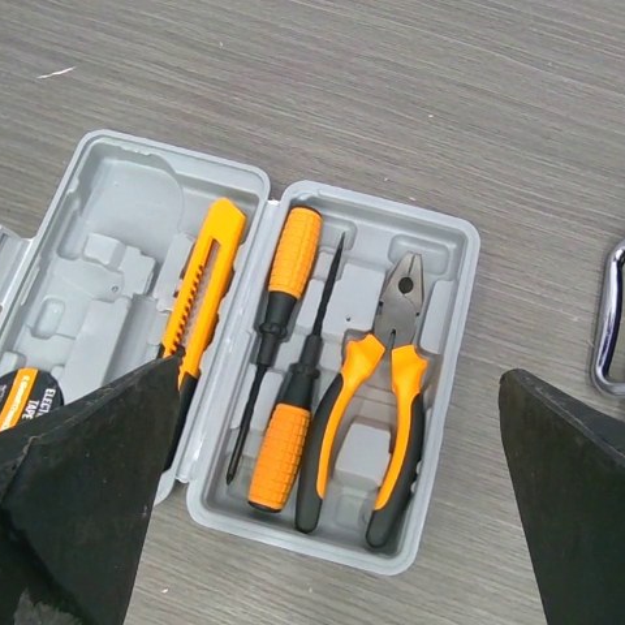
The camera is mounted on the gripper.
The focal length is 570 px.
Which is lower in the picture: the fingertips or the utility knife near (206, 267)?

The fingertips are lower in the picture.

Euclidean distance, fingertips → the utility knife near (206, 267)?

The utility knife near (206, 267) sits 19.4 cm from the gripper's fingertips.

